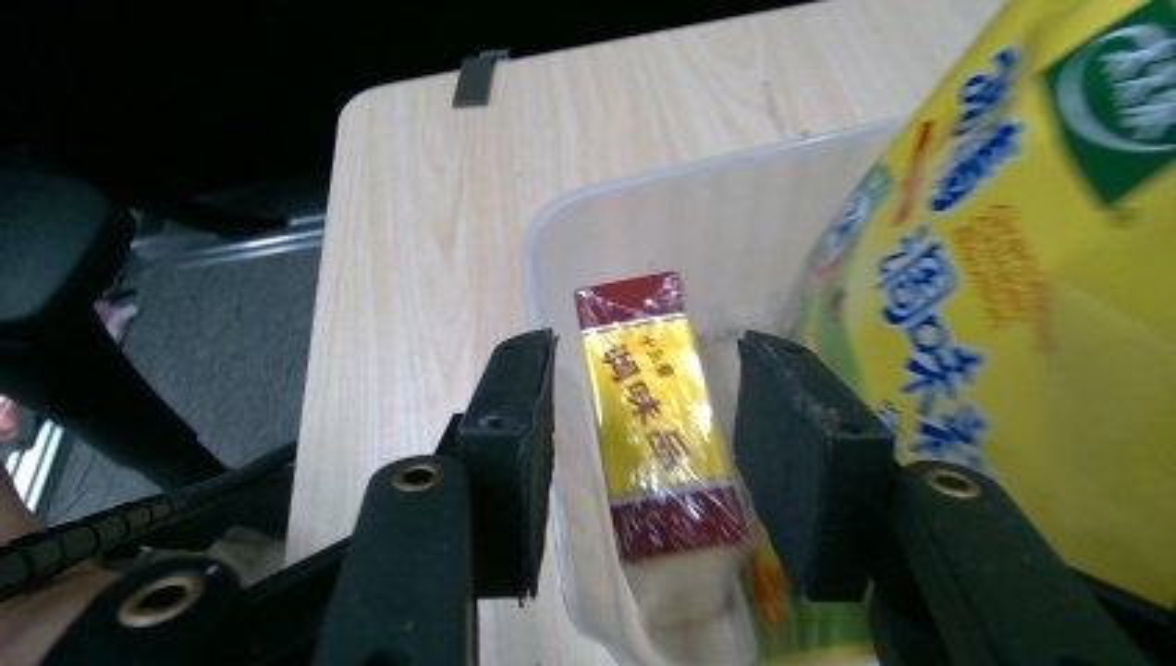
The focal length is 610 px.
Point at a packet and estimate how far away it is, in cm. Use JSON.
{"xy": [675, 503], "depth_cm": 10.5}
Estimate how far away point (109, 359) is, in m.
0.37
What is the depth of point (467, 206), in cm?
32.1
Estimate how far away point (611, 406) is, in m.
0.12
